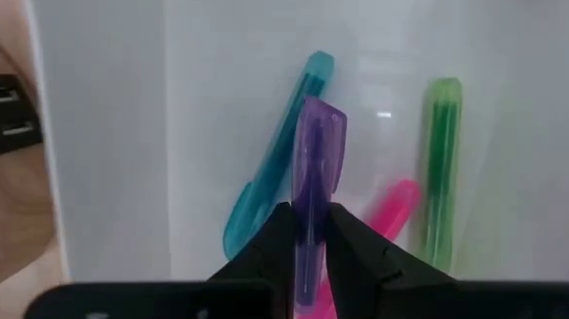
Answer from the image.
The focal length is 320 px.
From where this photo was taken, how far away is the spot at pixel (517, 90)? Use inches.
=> 4.4 inches.
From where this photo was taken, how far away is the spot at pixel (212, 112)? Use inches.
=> 4.8 inches.
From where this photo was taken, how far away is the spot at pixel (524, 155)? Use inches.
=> 4.6 inches.
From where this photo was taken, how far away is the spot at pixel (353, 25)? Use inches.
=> 4.3 inches.
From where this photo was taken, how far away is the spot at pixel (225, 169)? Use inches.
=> 5.1 inches.
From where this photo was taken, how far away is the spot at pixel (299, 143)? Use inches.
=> 4.1 inches.
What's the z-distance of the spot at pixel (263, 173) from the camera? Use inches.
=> 4.8 inches.
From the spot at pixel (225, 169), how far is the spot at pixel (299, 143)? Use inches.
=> 1.5 inches.
